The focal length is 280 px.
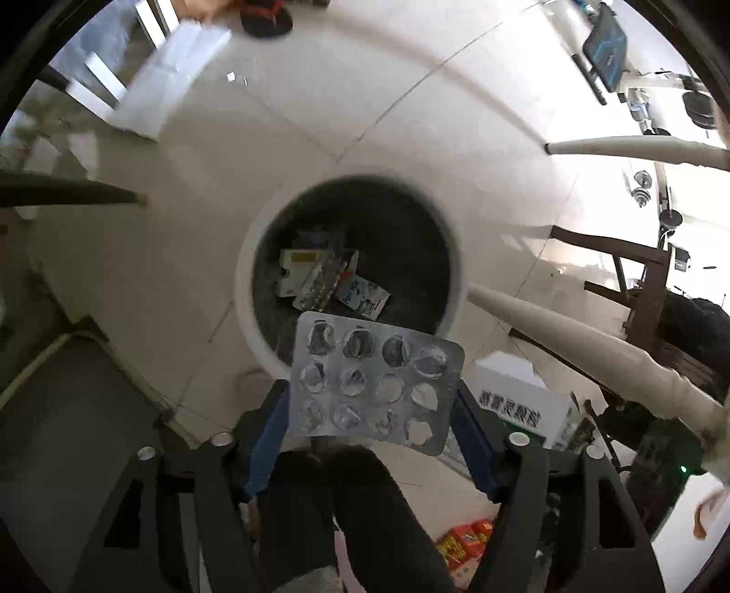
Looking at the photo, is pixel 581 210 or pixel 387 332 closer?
pixel 387 332

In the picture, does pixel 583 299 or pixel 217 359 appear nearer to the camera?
pixel 217 359

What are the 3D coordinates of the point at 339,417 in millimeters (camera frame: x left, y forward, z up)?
(13, 127, -52)

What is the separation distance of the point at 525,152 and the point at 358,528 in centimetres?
99.2

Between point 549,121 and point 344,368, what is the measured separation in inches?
40.28

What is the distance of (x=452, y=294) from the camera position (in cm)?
32.6

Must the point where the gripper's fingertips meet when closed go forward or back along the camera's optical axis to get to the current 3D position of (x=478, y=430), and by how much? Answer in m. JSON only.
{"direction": "back", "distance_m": 0.047}

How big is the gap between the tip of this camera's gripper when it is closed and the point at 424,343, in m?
0.03

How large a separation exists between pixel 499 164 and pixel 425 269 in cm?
48.4

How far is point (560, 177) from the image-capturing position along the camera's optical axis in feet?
2.29

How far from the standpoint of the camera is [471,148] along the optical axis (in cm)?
55.8

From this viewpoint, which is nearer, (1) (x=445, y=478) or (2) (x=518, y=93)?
(2) (x=518, y=93)

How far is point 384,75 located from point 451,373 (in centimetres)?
61.3

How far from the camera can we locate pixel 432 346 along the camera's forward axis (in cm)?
12.7

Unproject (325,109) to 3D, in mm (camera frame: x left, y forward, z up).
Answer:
(80, 429, 382)

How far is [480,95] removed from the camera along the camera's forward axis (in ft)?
1.71

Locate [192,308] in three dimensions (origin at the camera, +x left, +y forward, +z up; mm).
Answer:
(330, 453, 3)

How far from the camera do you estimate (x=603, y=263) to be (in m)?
0.96

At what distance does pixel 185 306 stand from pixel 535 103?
3.598 feet

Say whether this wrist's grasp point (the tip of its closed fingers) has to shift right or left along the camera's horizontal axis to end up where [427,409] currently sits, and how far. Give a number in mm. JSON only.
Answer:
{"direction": "right", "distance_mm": 29}

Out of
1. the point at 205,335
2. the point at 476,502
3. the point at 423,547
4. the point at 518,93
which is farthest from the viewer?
the point at 476,502

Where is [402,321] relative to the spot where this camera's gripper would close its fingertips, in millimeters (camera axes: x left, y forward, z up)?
(-50, 258, 19)

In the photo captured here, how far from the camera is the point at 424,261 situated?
35.9 cm

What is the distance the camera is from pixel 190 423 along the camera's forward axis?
1.670 ft

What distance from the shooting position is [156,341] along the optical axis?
1.442ft

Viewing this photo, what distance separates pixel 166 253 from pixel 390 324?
41.8 cm

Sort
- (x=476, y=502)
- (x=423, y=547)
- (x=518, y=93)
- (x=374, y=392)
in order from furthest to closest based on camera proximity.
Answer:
1. (x=476, y=502)
2. (x=518, y=93)
3. (x=423, y=547)
4. (x=374, y=392)
